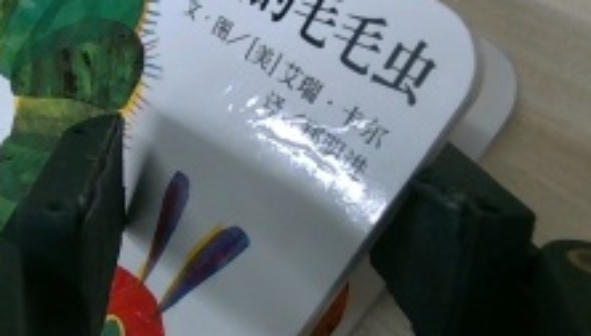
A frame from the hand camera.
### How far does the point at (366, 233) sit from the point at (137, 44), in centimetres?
The Euclidean distance from the point at (137, 44) to the point at (366, 233) measures 6.1 centimetres.

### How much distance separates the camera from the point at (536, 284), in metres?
The range from the camera to the point at (536, 284) is 0.076 metres.

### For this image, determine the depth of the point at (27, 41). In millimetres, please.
Along the camera's viewing axis, the point at (27, 41) is 142 millimetres out.

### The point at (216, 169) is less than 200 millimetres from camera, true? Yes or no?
Yes

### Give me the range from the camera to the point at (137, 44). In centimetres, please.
The range from the camera to the point at (137, 44) is 11.5 centimetres.

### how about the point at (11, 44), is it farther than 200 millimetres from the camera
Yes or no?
No

